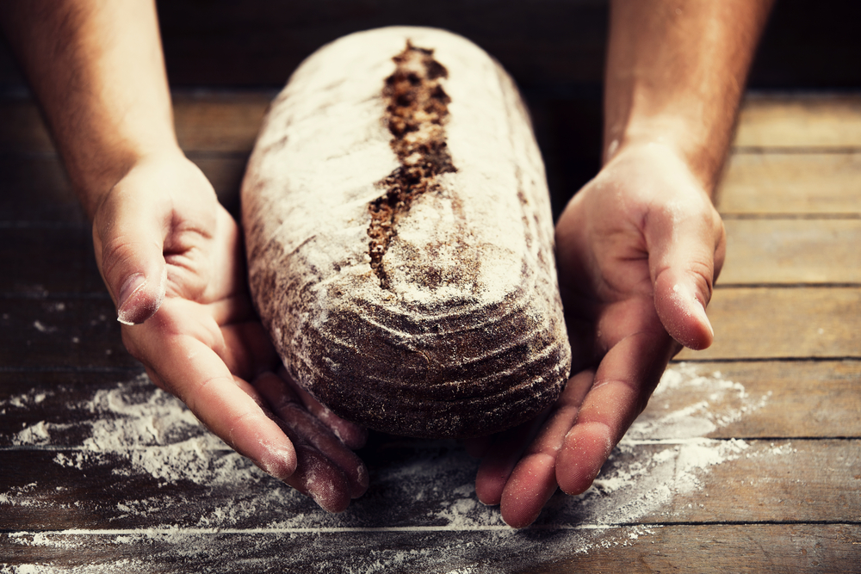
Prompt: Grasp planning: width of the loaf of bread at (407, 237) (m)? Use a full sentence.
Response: Width-wise, the loaf of bread at (407, 237) comes in at 0.15 metres.

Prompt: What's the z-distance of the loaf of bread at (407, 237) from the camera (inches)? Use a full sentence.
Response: From where the picture was taken, the loaf of bread at (407, 237) is about 14 inches away.

